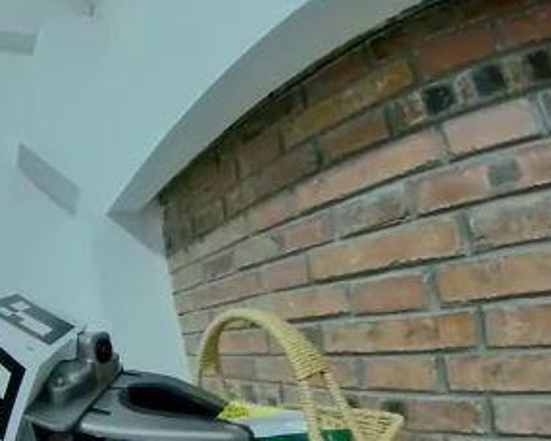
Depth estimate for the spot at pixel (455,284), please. About 32.0 cm.
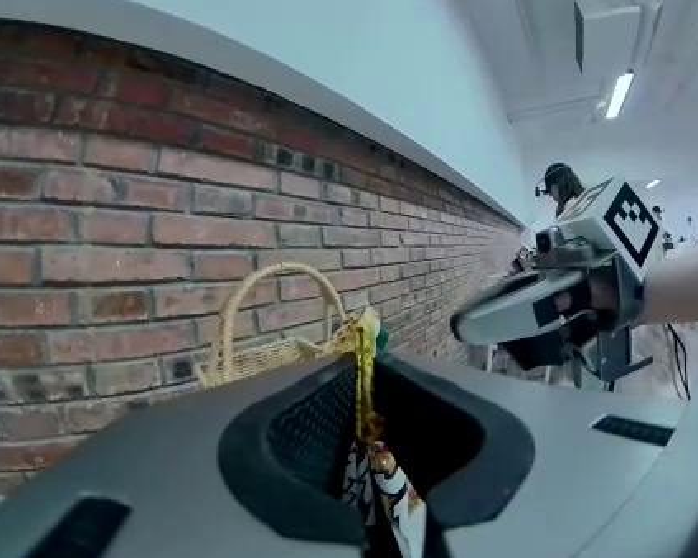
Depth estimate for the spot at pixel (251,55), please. About 28.8 cm.
